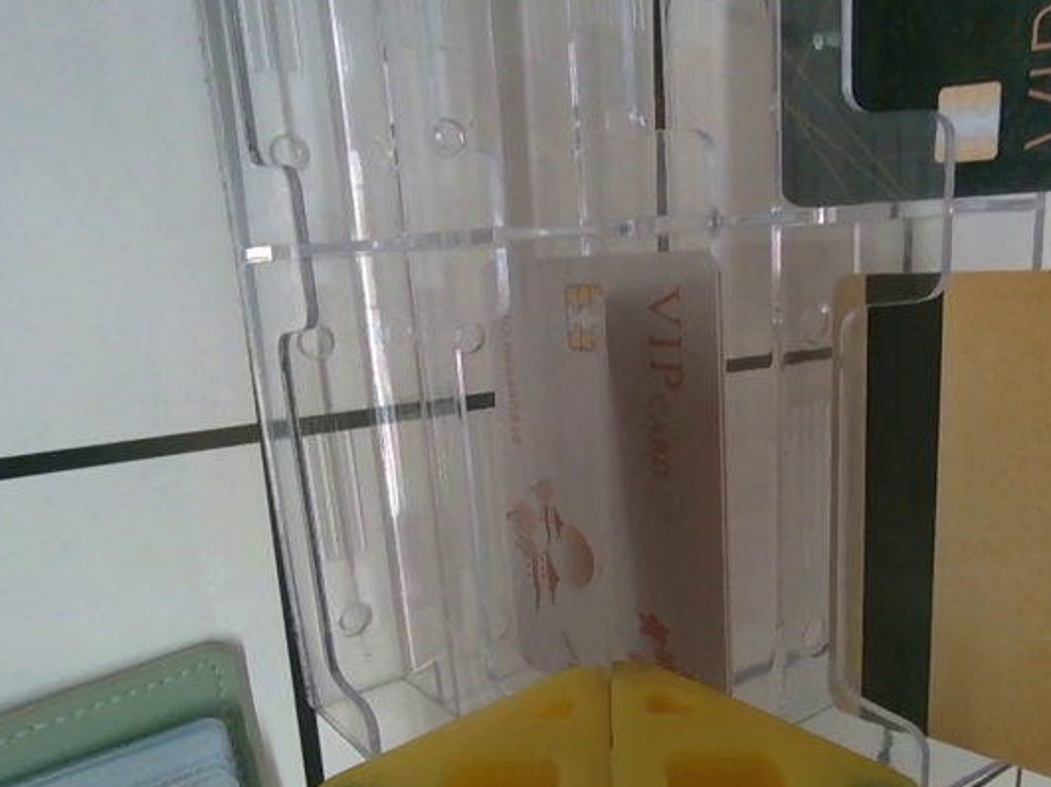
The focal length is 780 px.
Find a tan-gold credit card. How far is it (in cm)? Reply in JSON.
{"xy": [1018, 406], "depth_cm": 12.4}
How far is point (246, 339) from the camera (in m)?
0.15
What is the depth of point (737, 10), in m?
0.20
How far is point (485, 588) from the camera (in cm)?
19.0
